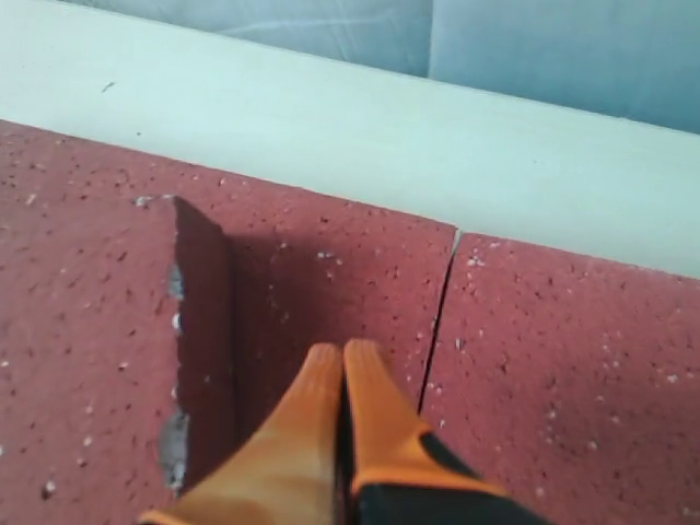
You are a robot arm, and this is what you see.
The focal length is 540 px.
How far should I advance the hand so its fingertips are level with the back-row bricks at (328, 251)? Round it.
8 cm
